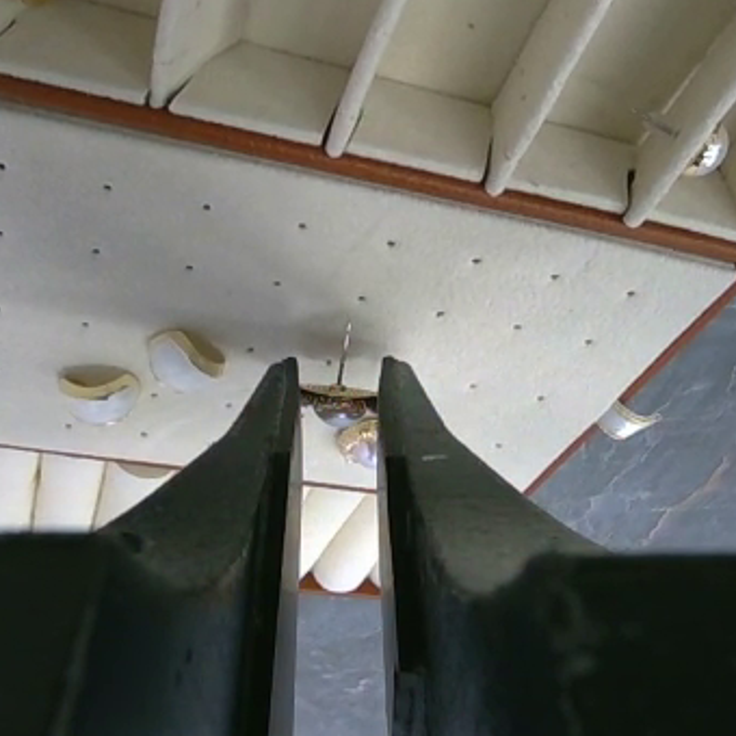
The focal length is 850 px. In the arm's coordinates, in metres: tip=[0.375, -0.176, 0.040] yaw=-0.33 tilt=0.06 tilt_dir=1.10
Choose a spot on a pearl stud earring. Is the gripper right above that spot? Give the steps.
Pearl stud earring: pixel (340, 410)
Going straight down, the gripper lands at: (342, 352)
Error right in the picture ≈ 0.000 m
Error up in the picture ≈ -0.012 m
Picture right, in the arm's axes = (cos(yaw), sin(yaw)) = (cos(-0.33), sin(-0.33)) = (0.946, -0.324)
Picture up, in the arm's axes = (-sin(yaw), cos(yaw)) = (0.324, 0.946)
Move = error right × picture right + error up × picture up = 0.000 × (0.946, -0.324) + (-0.012) × (0.324, 0.946) = (-0.004, -0.011) m
New position = tip + move = (0.375, -0.176) + (-0.004, -0.011) = (0.371, -0.187) m
Distance to move = √((-0.004)² + (-0.011)²) = 0.012 m
Lined up (within 0.02 m)? 0.012 < 0.02, so yes
